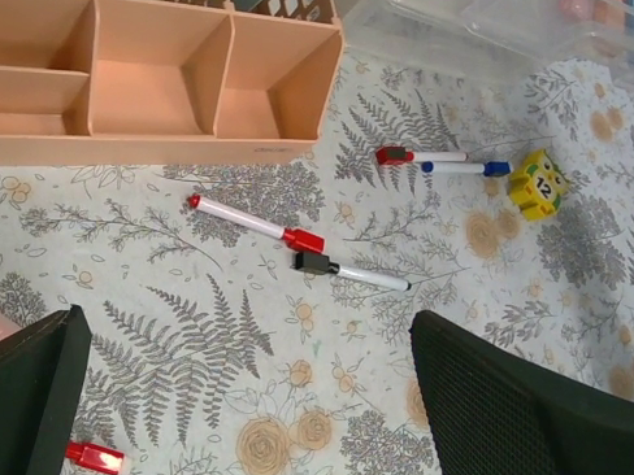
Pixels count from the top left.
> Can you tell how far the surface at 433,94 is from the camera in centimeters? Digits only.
55.3
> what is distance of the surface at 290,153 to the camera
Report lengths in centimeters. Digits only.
41.0
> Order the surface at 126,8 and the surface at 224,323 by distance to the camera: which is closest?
surface at 126,8
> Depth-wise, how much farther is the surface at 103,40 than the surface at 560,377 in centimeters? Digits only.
22.1
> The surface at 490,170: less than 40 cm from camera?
No
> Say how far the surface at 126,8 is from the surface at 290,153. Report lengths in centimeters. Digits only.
15.5
